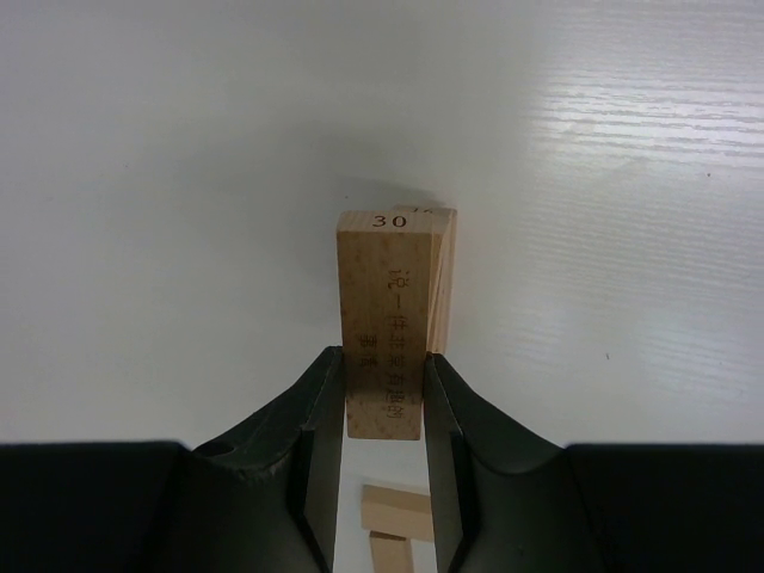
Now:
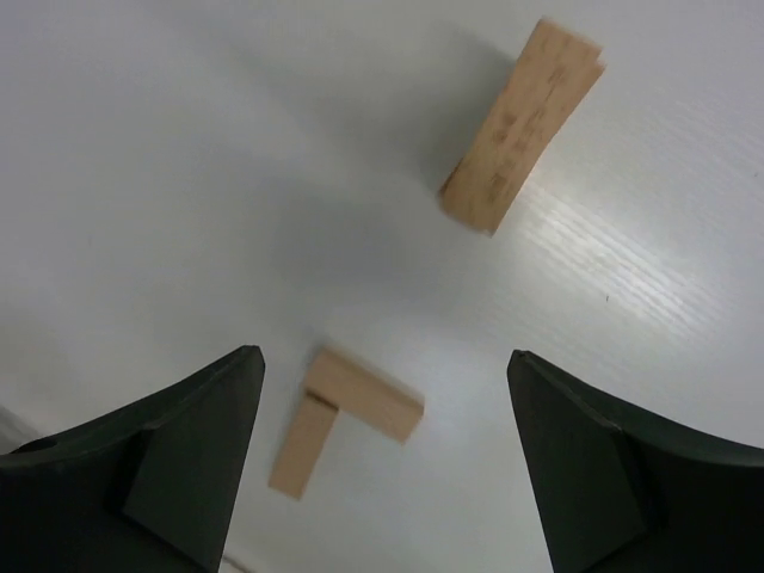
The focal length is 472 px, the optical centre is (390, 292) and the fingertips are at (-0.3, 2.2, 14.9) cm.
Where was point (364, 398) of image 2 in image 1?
[421, 525]
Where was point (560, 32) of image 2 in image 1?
[371, 236]
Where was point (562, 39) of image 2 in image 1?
[379, 241]
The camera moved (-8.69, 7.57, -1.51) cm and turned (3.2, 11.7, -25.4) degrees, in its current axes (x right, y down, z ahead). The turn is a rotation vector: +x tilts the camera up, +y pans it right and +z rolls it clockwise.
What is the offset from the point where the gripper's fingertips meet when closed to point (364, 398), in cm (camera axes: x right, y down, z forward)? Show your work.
Match in image 1: (421, 525)
Lens distortion: small
Corrected for the turn = (421, 525) rotated by (-3.2, -11.7, 25.4) degrees = (211, 534)
Shift in x = 211 - 364 = -153 px
Pixels from centre = 211 - 390 = -179 px
Depth = (focal length * move right - pixels from centre * move ahead) / shift = (472 * (-8.69) - (-179) * (-1.51)) / (-153) = (-4101.68 - 270.29) / (-153) = -4371.97 / (-153) = 28.6 cm
Right of the camera = (x - centre x) * depth / focal length = (364 - 390) * 28.6 / 472 = -1.6 cm
Down from the camera = (y - centre y) * depth / focal length = (398 - 292) * 28.6 / 472 = 6.4 cm
Offset = (right, down, depth) - fingertips = (-1.6, 6.4, 28.6) - (-0.3, 2.2, 14.9) = (-1.3, 4.2, 13.7) cm
Between the fingers? no
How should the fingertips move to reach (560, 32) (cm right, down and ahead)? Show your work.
Match in image 1: (371, 236)
Lens distortion: small
Corrected for the turn = (371, 236) rotated by (-3.2, -11.7, 25.4) degrees = (297, 237)
Shift in x = 297 - 560 = -263 px
Pixels from centre = 297 - 390 = -93 px
Depth = (focal length * move right - pixels from centre * move ahead) / shift = (472 * (-8.69) - (-93) * (-1.51)) / (-263) = (-4101.68 - 140.43) / (-263) = -4242.11 / (-263) = 16.1 cm
Right of the camera ~ 5.9 cm
Down from the camera ~ -9.0 cm
Offset = (right, down, depth) - fingertips = (5.9, -9.0, 16.1) - (-0.3, 2.2, 14.9) = (6.2, -11.2, 1.2) cm
Between the fingers? no
